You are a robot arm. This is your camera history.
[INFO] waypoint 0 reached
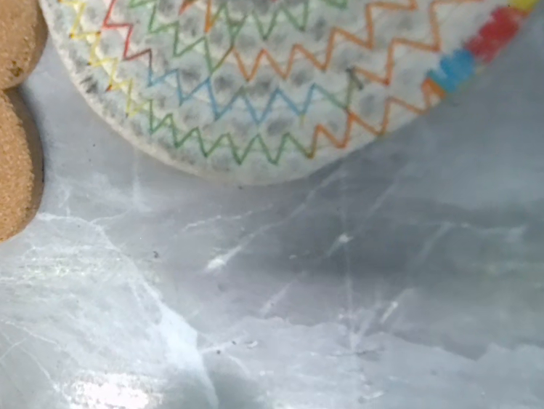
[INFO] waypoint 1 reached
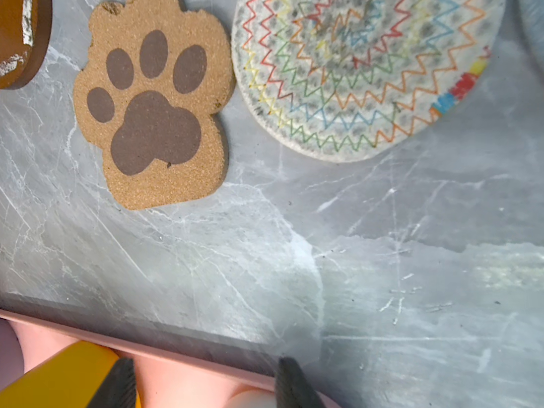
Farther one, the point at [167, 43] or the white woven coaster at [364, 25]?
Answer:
point at [167, 43]
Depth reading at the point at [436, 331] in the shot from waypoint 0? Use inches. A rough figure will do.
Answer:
5
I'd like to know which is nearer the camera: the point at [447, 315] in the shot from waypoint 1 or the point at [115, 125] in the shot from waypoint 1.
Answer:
point at [447, 315] in the shot from waypoint 1
